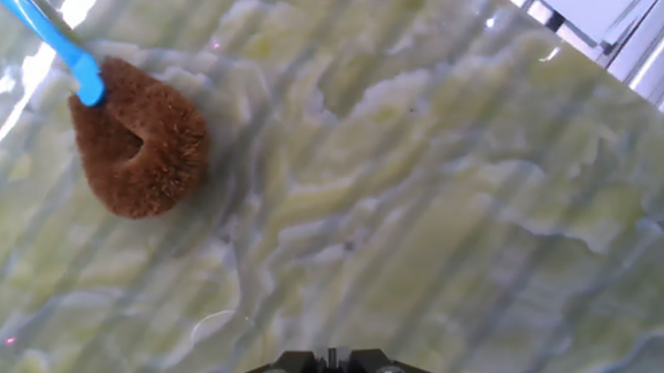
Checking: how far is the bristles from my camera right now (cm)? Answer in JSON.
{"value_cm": 36.7}
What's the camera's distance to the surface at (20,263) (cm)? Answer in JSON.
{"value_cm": 41.4}
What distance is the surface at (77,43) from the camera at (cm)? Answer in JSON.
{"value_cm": 41.0}
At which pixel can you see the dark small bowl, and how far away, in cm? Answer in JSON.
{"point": null, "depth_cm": null}
